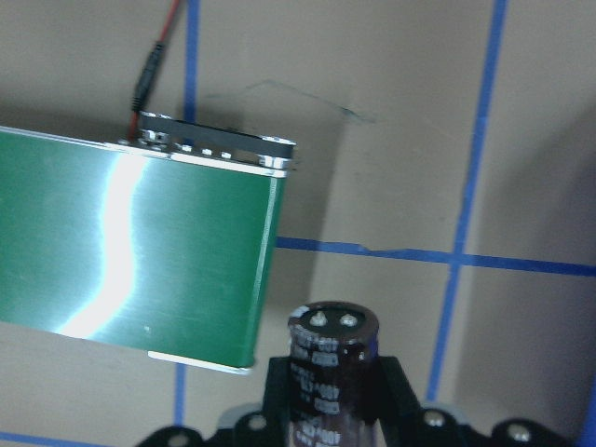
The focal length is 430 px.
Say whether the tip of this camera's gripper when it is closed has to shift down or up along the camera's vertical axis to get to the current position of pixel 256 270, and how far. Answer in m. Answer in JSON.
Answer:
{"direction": "up", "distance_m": 0.025}

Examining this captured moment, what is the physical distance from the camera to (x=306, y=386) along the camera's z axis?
137 mm

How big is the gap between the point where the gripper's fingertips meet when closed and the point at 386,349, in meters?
0.239

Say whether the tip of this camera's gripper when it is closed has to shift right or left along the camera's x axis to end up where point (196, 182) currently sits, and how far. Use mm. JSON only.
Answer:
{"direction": "left", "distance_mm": 83}

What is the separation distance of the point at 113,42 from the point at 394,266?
0.295 m

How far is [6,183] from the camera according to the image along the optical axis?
0.310 meters

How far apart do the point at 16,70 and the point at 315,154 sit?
0.261 metres

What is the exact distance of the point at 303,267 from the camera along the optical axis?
371 millimetres

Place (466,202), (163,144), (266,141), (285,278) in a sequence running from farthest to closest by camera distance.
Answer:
(285,278) > (466,202) > (163,144) > (266,141)

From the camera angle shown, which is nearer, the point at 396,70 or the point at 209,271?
the point at 209,271

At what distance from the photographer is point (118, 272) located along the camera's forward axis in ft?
1.035

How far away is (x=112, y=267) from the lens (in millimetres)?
315

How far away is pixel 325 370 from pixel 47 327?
0.944ft

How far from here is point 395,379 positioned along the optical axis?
13.6 cm

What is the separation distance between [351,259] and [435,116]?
0.133 m

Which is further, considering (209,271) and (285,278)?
(285,278)

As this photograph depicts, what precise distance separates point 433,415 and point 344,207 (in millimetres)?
250

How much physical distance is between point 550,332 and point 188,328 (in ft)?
0.986

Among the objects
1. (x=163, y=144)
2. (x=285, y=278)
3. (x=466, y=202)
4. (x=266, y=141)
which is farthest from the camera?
(x=285, y=278)

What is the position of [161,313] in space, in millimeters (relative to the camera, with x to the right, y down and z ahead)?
(-105, 69, 319)

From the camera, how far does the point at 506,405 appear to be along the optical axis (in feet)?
1.267

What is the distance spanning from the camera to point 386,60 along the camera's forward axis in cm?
32.8

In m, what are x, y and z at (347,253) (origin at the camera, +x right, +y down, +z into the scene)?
(0.037, 0.028, 0.365)

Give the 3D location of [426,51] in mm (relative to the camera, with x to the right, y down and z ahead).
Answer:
(92, -127, 324)

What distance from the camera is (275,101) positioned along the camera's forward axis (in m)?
0.343

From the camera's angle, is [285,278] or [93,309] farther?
[285,278]

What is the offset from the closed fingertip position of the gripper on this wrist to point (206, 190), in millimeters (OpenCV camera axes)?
(-77, -81, 133)
